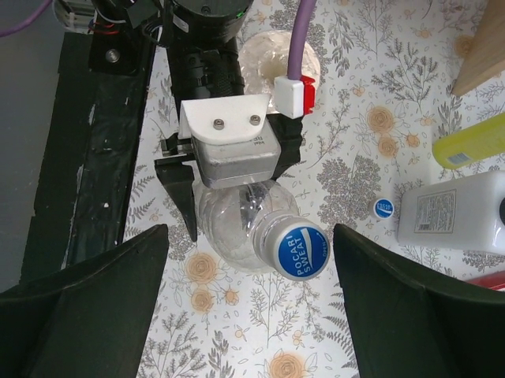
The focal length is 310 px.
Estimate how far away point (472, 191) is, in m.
0.293
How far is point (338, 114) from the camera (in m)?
0.443
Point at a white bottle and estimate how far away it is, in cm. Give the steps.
Location: (458, 214)
Edges: (451, 180), (451, 247)
Size in pixels = 247 - 180 = 67 px
Actual size ≈ 7.1 cm
Depth = focal length × actual size / size in pixels = 310 × 7.1 / 67 = 32.9 cm
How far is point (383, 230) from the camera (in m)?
0.425
